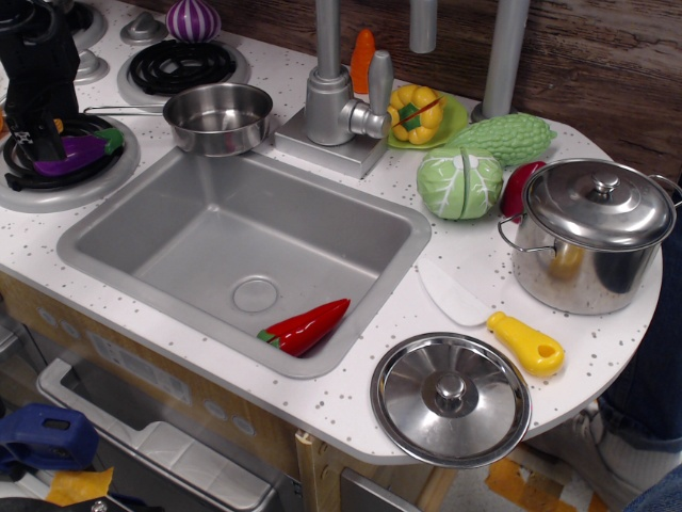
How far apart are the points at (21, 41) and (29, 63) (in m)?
0.018
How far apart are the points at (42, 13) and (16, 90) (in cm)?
5.8
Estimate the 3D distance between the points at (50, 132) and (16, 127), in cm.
2.3
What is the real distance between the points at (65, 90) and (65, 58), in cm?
7.4
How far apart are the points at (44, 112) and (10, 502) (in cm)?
30.4
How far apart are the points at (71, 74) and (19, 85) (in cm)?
3.7
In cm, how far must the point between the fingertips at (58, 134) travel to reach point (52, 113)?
3.0
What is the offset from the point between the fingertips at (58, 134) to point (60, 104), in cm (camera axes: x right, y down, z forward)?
-0.3, -2.8, 1.0
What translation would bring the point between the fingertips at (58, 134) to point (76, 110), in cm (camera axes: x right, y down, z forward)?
0.8, -2.4, 1.6
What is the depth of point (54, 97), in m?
0.536
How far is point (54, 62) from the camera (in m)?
0.464
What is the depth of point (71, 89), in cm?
53.1
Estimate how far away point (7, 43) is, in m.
0.449
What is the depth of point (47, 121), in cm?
47.4
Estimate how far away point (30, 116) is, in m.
0.466
